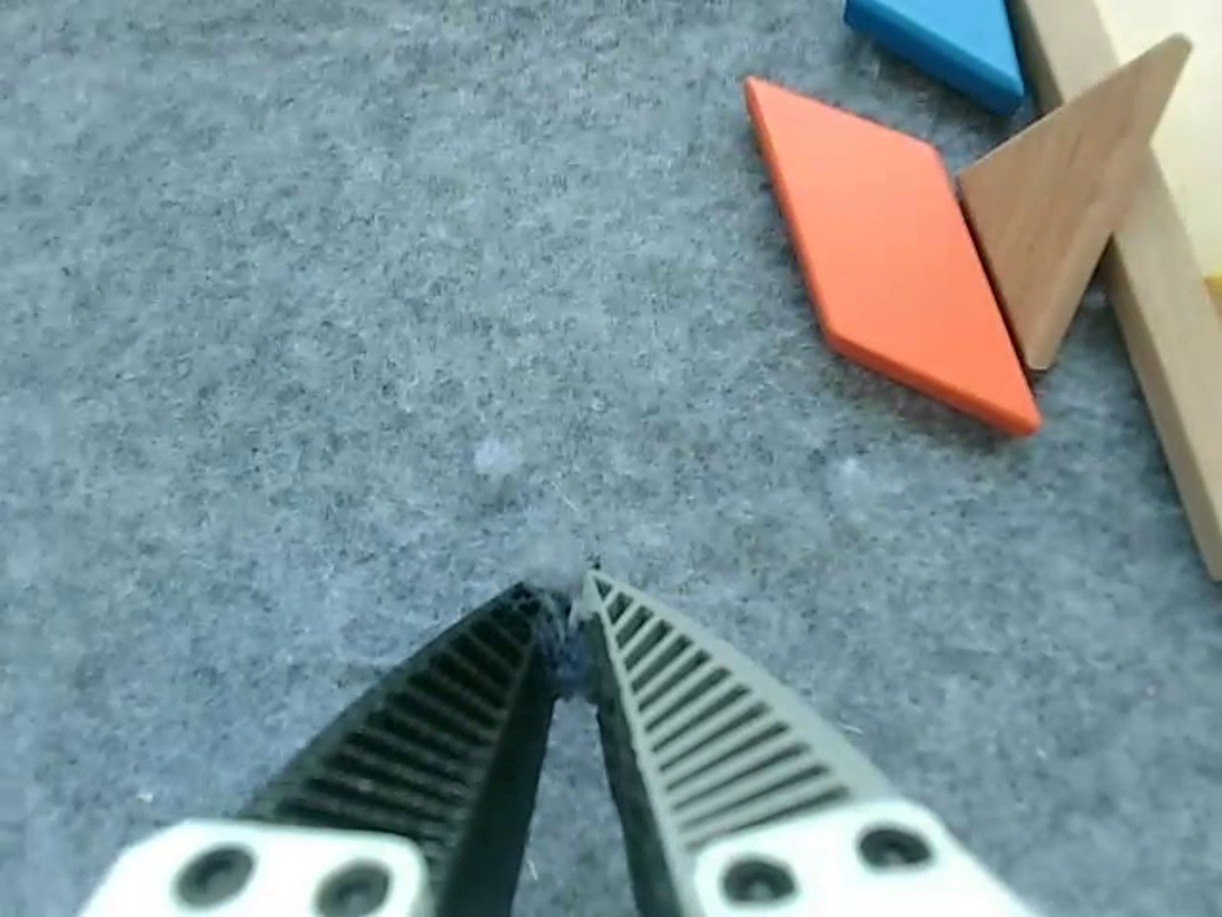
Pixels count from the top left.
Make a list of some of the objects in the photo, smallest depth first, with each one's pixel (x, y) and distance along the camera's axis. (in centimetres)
- wooden tray: [1169, 319], 13.1 cm
- wooden triangle block: [1043, 209], 13.4 cm
- yellow block: [1188, 140], 13.8 cm
- orange parallelogram block: [896, 277], 13.9 cm
- blue block: [967, 44], 14.3 cm

